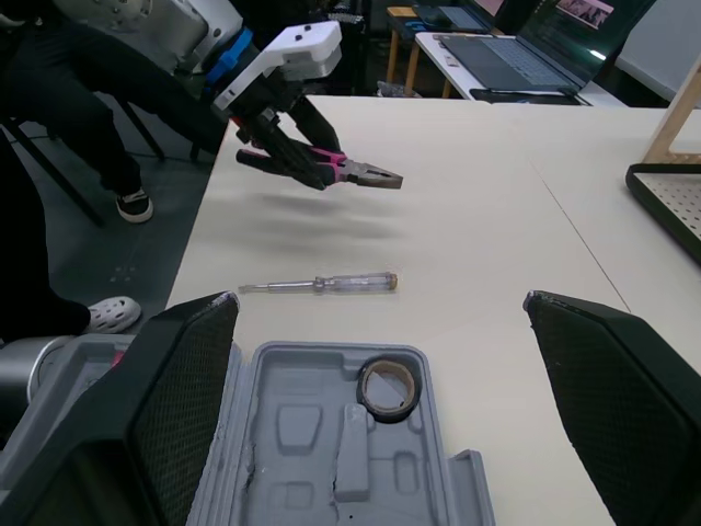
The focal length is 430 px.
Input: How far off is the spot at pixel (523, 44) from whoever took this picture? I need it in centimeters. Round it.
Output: approx. 121 cm
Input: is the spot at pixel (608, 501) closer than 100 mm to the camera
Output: yes
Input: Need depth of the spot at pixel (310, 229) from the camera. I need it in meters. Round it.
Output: approx. 0.42 m
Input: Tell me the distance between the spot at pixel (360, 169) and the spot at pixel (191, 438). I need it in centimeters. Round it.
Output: approx. 34 cm
